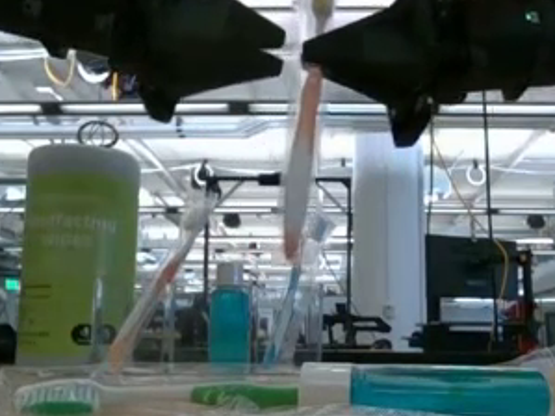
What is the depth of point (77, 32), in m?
0.357
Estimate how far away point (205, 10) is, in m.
0.347
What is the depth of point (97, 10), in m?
0.347
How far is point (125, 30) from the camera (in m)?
0.379
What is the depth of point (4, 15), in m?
0.356
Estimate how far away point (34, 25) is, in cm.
35.5
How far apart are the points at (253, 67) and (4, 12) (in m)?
0.147
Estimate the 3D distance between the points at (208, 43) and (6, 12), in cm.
12.1
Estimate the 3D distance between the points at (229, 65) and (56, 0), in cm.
10.4
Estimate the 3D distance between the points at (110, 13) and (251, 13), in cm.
8.0
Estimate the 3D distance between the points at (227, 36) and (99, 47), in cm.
8.2
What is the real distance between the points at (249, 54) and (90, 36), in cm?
9.6
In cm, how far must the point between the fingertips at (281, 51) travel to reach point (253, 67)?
2.4
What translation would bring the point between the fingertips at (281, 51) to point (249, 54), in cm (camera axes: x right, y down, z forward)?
-2.2, -0.3, 1.6
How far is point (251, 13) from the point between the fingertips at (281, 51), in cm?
3.1
